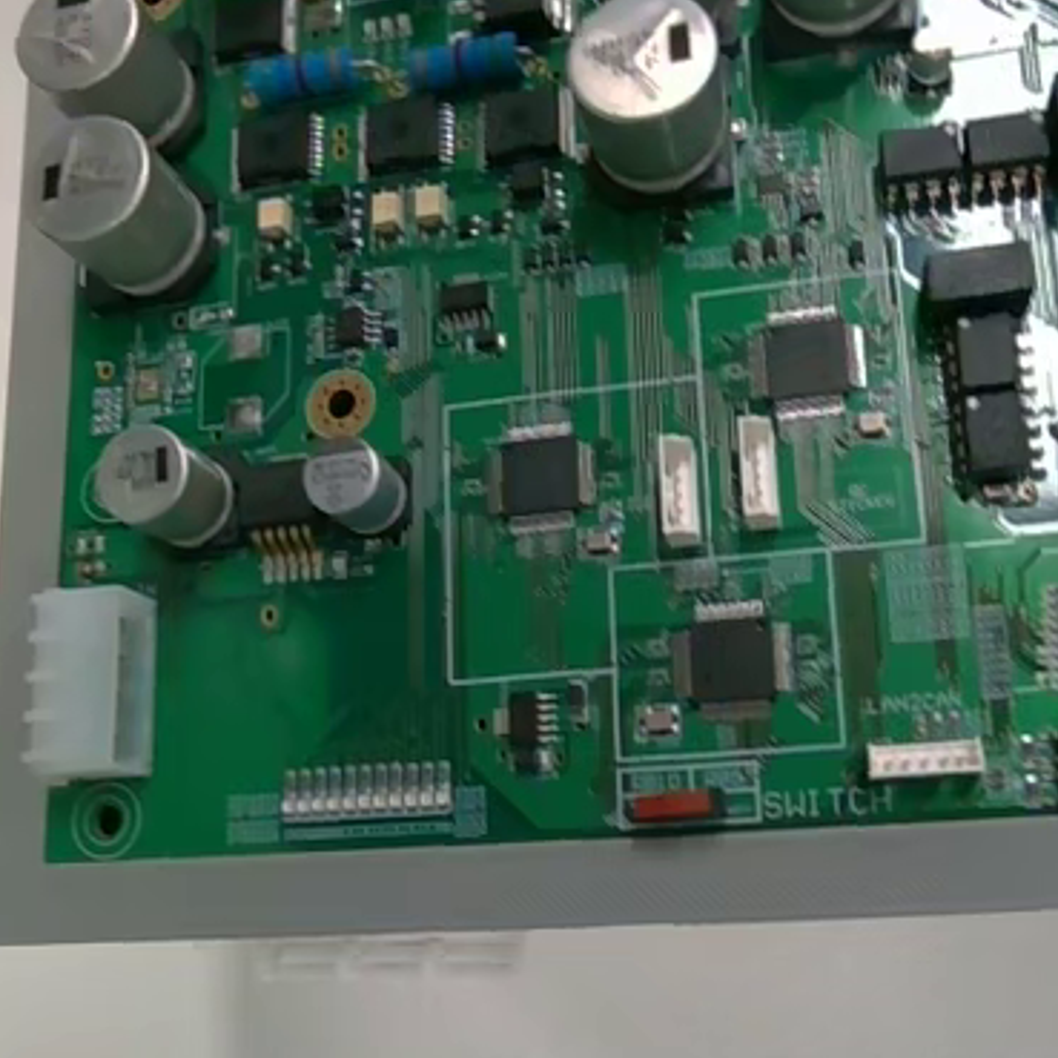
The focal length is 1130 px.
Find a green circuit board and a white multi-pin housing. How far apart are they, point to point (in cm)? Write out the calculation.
Green circuit board: at (454, 675), depth: about 13.7 cm
White multi-pin housing: at (90, 669), depth: about 13.7 cm
Gap in the image plane: about 4.4 cm
Depth gap = 13.7 - 13.7 = 0.0 cm
Total distance = sqrt(gap in the image plane^2 + depth gap^2) = sqrt(4.4^2 + 0.0^2) = 4.4 cm
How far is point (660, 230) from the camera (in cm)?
14.1
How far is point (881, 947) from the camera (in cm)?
27.4
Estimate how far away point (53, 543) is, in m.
0.149
